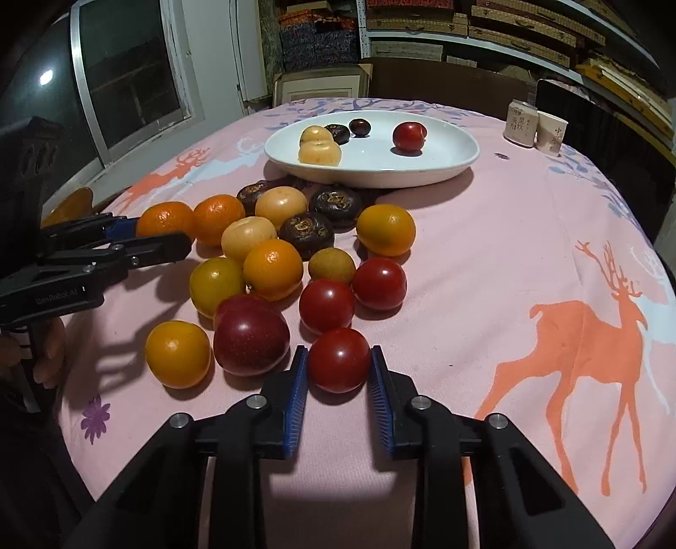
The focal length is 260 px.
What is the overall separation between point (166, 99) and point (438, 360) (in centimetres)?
165.9

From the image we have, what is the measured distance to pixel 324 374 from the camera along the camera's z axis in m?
0.106

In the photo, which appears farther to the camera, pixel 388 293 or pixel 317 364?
pixel 388 293

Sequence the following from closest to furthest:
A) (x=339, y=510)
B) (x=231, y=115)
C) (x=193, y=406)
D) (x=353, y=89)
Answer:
1. (x=339, y=510)
2. (x=193, y=406)
3. (x=353, y=89)
4. (x=231, y=115)

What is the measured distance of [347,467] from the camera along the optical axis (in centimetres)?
9.4

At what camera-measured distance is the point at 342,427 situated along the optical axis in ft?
0.353

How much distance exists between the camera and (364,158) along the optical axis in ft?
0.906

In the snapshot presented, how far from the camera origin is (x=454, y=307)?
0.477ft

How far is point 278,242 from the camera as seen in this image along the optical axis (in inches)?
5.93

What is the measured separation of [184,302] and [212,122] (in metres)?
1.501

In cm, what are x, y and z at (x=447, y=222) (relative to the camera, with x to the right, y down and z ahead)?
(8.9, -5.5, 20.0)

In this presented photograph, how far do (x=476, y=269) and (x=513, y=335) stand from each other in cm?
5.5

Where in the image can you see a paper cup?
(551,133)

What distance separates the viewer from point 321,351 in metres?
0.109

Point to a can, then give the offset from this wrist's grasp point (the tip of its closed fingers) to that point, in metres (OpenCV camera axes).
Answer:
(522, 123), offset (0.340, -0.346, 0.194)

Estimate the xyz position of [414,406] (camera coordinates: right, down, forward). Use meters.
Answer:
(0.023, 0.037, 0.073)

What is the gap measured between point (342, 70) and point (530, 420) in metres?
1.612

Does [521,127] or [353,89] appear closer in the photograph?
[521,127]

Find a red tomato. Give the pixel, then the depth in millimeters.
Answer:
(339, 359), 106 millimeters

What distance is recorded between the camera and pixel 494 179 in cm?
25.3
